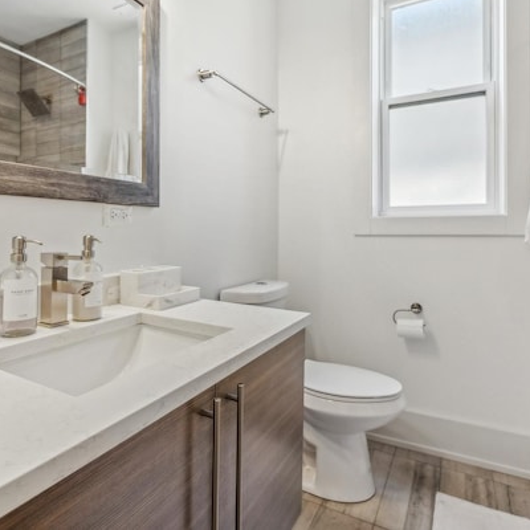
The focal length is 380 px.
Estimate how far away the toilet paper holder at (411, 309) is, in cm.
188.3
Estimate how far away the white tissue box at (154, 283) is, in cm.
123.0
